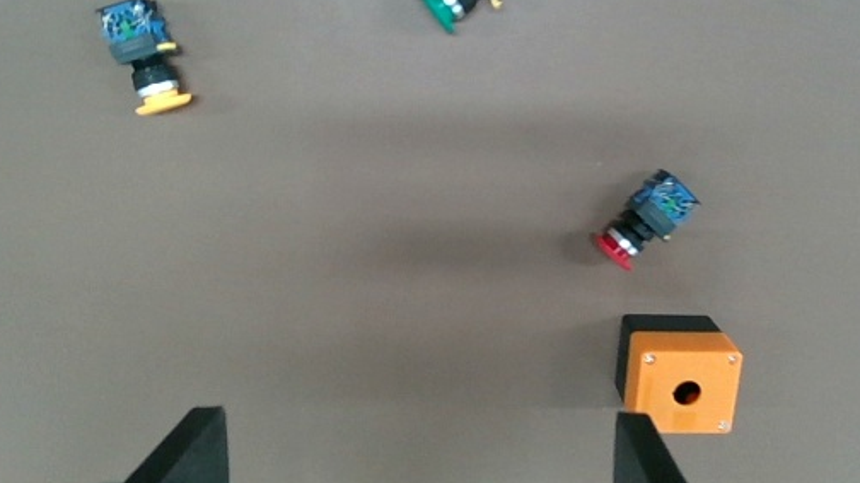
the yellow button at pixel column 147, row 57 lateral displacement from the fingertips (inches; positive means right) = -8
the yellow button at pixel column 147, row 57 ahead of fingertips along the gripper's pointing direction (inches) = 12
